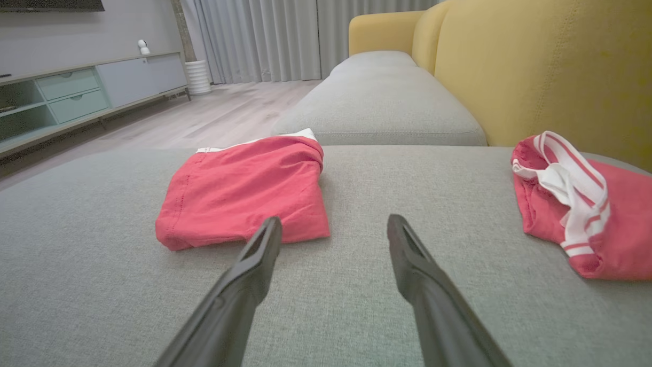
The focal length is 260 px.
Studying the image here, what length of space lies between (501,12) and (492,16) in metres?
0.061

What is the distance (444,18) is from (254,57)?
3.117 metres

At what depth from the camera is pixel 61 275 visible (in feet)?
0.754

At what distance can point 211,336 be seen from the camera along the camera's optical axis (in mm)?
56

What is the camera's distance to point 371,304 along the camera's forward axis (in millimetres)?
180

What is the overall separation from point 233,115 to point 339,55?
2.021m

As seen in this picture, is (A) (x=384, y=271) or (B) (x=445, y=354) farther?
(A) (x=384, y=271)

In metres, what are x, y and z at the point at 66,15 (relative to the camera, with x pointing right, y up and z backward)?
(-2.047, 1.332, -2.064)

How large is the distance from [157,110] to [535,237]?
3.326 m

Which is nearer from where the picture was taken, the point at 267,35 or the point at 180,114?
the point at 180,114

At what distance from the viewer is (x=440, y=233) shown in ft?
0.763

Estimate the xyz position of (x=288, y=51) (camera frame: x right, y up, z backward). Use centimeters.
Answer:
(-52.1, 181.1, -375.1)

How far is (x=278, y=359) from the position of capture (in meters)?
0.156

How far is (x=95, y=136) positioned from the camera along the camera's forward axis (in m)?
2.121

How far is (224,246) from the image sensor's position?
240 mm

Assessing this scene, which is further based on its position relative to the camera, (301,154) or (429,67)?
(429,67)

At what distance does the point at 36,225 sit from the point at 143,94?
2.687m

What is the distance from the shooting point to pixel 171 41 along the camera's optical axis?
3.178 meters

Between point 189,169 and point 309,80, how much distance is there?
3741 mm

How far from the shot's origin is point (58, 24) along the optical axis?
2.010 m

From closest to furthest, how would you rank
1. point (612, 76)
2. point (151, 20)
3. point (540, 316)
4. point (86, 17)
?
point (540, 316) → point (612, 76) → point (86, 17) → point (151, 20)

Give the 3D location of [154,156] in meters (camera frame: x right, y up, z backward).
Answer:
(-0.311, 0.049, -0.482)

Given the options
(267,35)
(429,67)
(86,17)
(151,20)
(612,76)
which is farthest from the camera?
(267,35)
